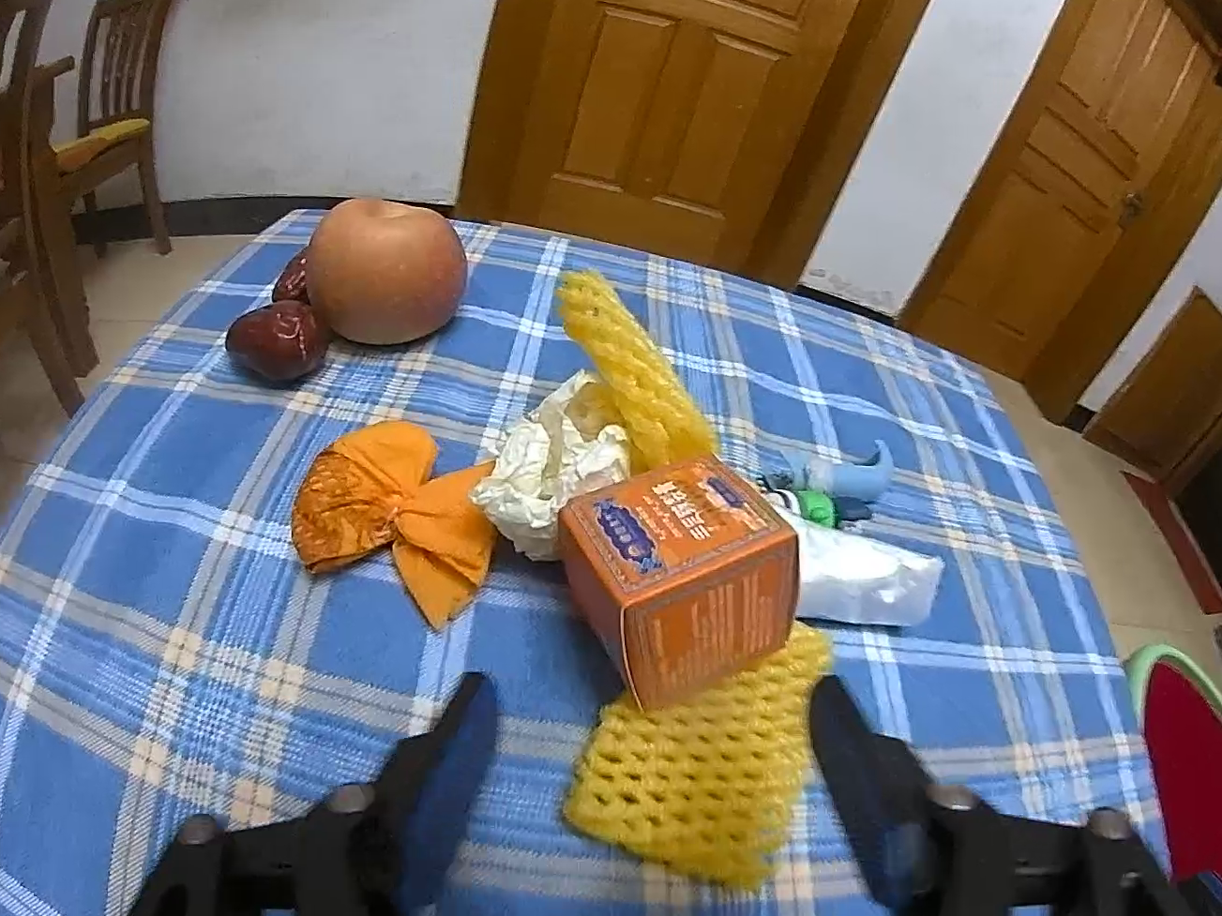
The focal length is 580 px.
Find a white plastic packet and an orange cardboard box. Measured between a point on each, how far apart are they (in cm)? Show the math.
White plastic packet: pixel (560, 453), depth ≈ 15.8 cm
Orange cardboard box: pixel (679, 563), depth ≈ 12.8 cm
Difference in the image plane ≈ 4.3 cm
Depth difference = 15.8 − 12.8 = 3.0 cm
Distance = √(difference in the image plane² + depth difference²) = √(4.3² + 3.0²) = 5.2 cm
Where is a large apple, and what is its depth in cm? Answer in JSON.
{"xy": [387, 271], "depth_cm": 19.5}
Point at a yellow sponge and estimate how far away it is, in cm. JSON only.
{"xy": [695, 788], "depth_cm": 13.8}
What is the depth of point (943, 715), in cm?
19.0
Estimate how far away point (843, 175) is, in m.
1.239
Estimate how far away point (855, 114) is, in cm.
109.9
